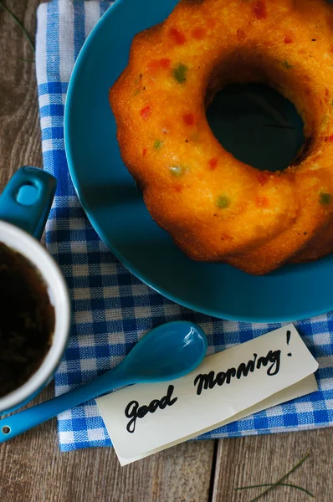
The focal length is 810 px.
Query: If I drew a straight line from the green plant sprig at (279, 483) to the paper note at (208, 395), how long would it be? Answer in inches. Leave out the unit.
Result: 2.6
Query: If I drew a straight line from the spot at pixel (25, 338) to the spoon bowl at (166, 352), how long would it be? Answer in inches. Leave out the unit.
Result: 3.4
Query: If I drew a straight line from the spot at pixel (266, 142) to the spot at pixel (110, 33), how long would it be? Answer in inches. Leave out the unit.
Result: 3.8
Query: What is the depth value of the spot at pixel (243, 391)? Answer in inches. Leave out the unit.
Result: 16.6
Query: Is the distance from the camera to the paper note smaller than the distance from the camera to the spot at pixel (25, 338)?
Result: no
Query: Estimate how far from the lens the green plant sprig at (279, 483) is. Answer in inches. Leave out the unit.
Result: 17.3
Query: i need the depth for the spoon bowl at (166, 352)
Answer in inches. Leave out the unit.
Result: 16.3
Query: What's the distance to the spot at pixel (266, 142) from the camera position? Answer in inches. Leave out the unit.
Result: 16.6
